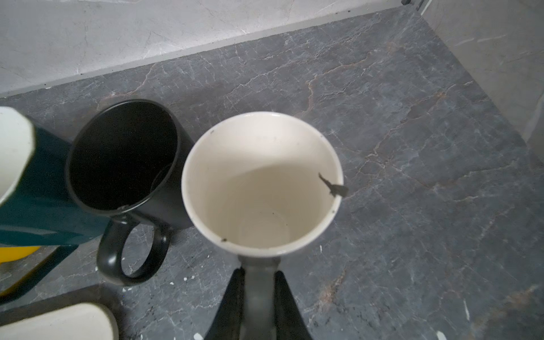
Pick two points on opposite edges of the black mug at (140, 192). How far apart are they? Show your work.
Real span ≈ 12.7 cm
Edges: (108, 108), (165, 256)
Span in pixels = √((165 − 108)² + (256 − 108)²) = 159 px
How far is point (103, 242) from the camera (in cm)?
12.7
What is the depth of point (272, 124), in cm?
11.8
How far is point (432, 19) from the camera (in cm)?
33.0
